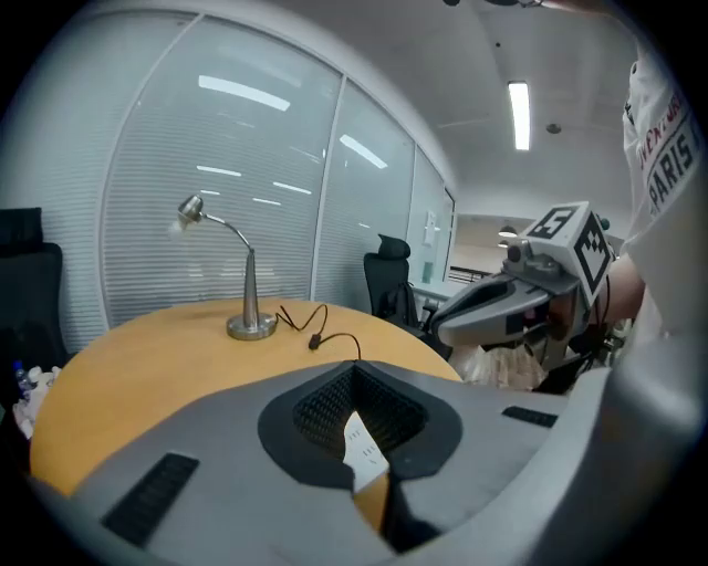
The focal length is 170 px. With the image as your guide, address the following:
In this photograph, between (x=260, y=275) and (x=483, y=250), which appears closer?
(x=260, y=275)

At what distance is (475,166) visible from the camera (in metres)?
2.45

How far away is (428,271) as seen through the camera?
1786mm

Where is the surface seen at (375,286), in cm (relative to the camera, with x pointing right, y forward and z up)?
(14.8, 106.0, -2.9)

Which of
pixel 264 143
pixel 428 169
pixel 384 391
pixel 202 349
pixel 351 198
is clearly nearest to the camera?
pixel 384 391

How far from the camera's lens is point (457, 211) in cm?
291.7

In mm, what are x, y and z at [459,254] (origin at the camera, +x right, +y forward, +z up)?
(2861, 3981, 737)

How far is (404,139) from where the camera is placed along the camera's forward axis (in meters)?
1.34

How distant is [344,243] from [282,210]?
1.517 ft

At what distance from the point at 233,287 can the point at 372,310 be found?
0.79 metres

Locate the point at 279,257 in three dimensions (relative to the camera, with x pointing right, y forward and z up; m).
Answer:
(-0.385, 0.833, 0.134)

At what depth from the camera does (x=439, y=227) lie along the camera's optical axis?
2405mm

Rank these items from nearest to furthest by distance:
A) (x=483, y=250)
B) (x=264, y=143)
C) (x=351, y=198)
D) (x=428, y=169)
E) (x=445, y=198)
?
(x=264, y=143), (x=351, y=198), (x=428, y=169), (x=445, y=198), (x=483, y=250)

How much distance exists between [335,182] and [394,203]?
68.0 cm

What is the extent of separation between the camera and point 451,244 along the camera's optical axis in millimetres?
2999

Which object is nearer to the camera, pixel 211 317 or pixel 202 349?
pixel 202 349

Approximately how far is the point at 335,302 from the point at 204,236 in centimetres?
87.1

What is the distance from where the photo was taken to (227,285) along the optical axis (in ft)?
2.22

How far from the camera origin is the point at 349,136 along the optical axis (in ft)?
3.04

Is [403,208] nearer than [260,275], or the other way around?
[260,275]

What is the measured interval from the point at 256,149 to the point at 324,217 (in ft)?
1.70

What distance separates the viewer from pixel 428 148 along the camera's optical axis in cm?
171.6

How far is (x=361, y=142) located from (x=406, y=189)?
2.329 feet
